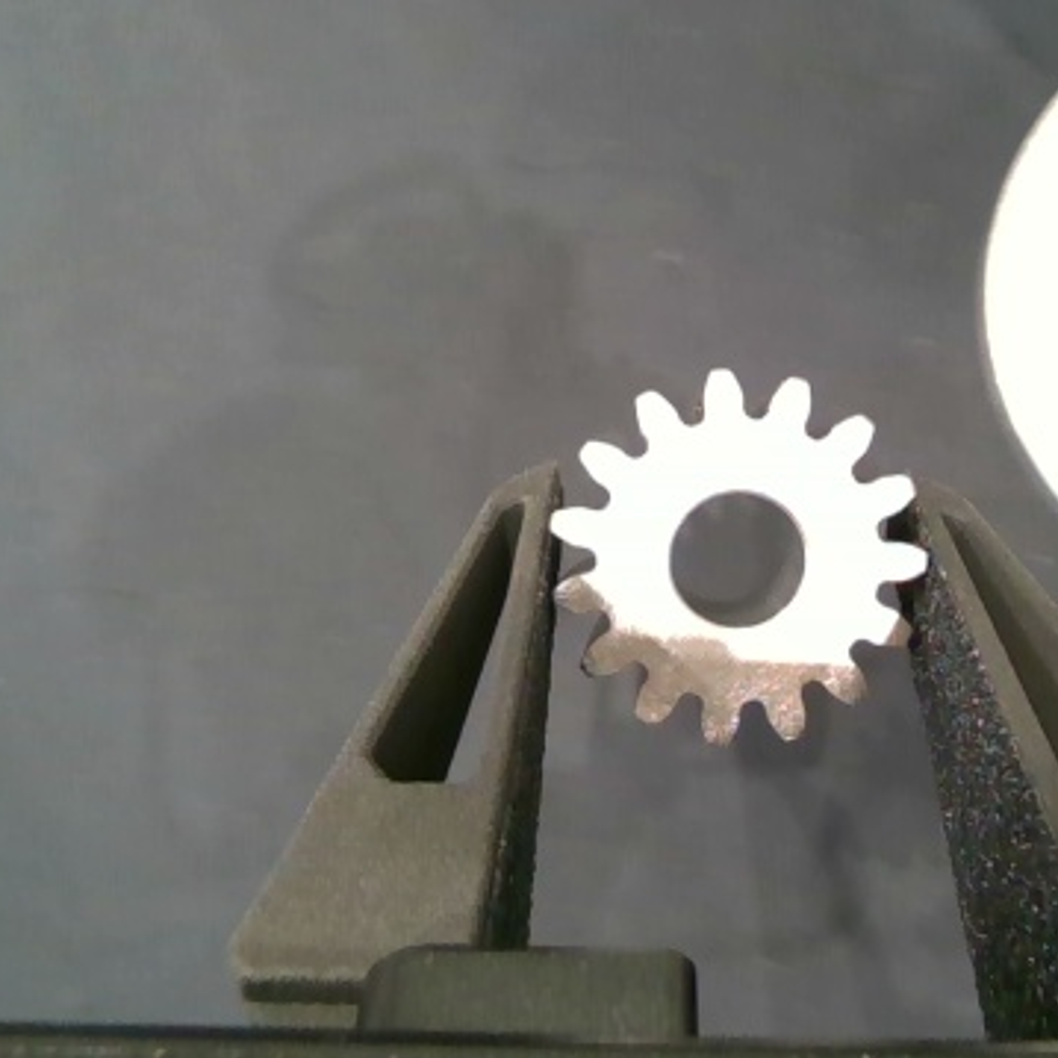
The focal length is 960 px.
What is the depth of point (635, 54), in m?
0.21
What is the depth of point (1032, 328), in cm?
19.3
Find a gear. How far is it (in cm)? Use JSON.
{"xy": [726, 455], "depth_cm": 10.8}
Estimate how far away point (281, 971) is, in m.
0.06
